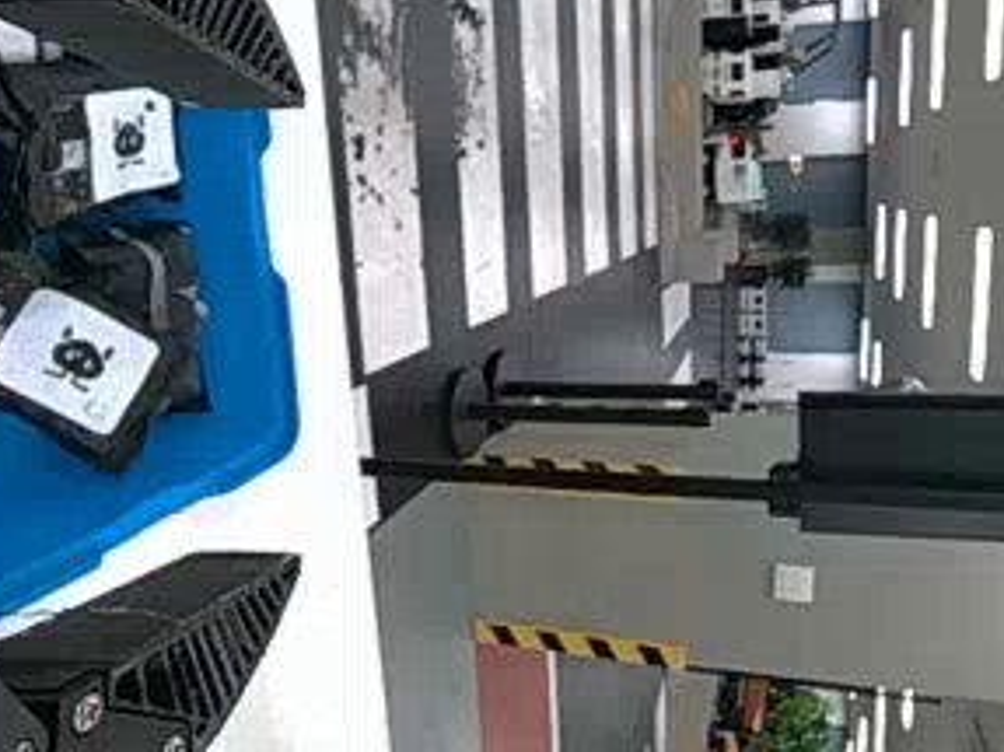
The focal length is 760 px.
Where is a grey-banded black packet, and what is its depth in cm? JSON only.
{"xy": [54, 358], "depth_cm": 37.3}
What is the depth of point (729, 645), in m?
2.599
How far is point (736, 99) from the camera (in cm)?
938.5
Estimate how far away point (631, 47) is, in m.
5.558
